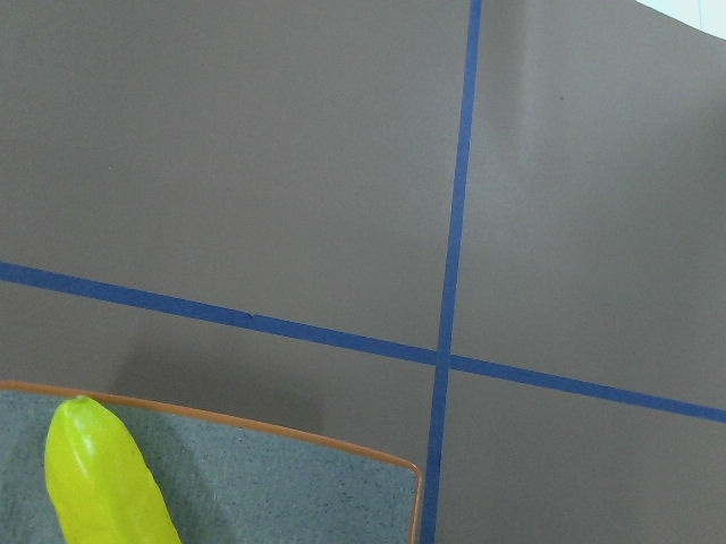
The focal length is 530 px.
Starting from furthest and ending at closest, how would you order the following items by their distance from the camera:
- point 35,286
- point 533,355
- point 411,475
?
point 533,355 → point 35,286 → point 411,475

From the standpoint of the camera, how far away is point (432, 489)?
340 millimetres

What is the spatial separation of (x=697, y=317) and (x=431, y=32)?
0.331 metres

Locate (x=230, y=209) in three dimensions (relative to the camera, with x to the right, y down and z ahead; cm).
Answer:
(-8.6, -4.2, 34.2)

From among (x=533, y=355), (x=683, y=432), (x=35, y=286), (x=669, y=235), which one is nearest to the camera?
(x=35, y=286)

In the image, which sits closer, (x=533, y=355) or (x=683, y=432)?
(x=533, y=355)

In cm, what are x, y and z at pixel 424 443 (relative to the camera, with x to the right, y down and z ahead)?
(4.0, 11.1, 34.5)

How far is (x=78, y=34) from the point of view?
337 millimetres

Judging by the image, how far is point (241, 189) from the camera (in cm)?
34.7

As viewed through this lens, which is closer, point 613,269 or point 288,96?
point 288,96

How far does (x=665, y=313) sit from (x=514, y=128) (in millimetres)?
200

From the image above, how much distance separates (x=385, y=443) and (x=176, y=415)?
5.56 inches

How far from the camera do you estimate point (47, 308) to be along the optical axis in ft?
0.963

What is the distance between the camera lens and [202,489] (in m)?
0.254

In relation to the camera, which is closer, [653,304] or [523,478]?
[523,478]

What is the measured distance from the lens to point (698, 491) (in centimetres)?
40.7

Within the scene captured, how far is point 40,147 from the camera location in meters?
0.313

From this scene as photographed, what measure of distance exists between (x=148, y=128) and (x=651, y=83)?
45.8 cm

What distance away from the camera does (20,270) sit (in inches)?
11.57

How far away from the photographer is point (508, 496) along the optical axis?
0.355 m

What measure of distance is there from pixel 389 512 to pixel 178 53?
317 mm

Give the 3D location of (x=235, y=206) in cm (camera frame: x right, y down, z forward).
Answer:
(-8.3, -4.4, 34.3)

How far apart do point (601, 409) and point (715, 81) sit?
1.251ft
